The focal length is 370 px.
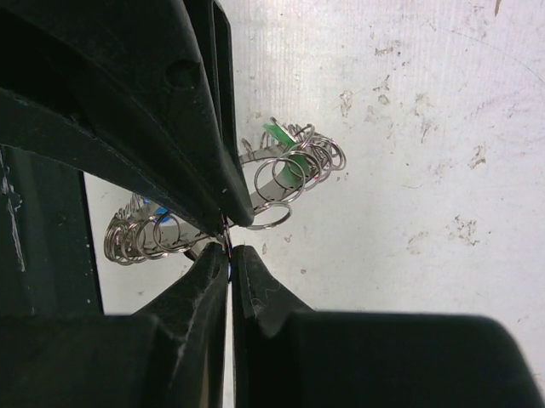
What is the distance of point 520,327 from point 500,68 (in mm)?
268

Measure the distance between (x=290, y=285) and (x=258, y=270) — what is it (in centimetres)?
26.4

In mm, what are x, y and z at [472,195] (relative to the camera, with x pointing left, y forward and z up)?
(-184, 359, 8)

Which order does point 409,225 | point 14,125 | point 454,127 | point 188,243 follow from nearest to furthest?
1. point 14,125
2. point 188,243
3. point 454,127
4. point 409,225

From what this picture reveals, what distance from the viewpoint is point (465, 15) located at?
31.1 centimetres

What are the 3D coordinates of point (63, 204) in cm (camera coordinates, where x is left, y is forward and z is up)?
(18.4, 30.9, 0.0)

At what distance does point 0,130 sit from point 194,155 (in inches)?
1.87

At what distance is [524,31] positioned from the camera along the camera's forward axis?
32.2 centimetres

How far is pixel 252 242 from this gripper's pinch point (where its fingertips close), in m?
0.196

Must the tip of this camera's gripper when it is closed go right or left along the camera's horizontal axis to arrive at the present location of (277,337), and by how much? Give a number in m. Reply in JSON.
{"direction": "right", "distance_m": 0.018}

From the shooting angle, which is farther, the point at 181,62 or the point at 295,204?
the point at 295,204

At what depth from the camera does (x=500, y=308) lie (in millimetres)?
402

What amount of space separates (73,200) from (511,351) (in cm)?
33.8

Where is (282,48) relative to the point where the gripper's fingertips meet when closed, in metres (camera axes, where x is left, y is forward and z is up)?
(-0.025, 0.150, 0.144)

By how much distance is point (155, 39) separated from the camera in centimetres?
6.7

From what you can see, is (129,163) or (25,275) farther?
(25,275)

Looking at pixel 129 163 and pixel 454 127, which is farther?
pixel 454 127

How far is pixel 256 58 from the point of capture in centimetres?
29.8

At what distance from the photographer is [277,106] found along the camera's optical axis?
311 mm

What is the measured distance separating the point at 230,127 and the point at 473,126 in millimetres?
279

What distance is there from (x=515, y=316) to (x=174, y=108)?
1.460ft

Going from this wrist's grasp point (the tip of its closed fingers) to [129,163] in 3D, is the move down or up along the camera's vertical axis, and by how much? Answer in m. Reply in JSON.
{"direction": "up", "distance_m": 0.029}

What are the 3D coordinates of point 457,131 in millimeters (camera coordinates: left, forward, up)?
(-161, 339, 64)

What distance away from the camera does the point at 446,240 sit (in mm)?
370

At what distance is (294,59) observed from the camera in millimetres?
302

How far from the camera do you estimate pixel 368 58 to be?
0.310 meters

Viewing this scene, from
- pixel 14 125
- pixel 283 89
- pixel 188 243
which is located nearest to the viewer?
pixel 14 125
